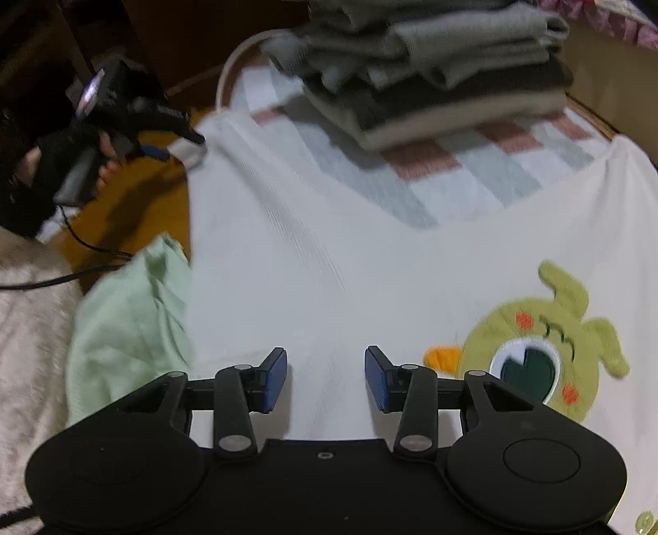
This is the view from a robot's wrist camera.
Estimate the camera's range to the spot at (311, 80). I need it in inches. 12.1 inches
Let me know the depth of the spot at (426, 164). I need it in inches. 10.5 inches
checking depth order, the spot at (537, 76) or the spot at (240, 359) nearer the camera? the spot at (240, 359)
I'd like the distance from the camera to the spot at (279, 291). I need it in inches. 8.8 inches
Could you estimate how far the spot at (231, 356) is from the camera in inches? 7.7 inches
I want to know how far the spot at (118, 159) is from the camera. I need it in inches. 11.7 inches
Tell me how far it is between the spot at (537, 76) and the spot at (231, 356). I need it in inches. 17.3 inches
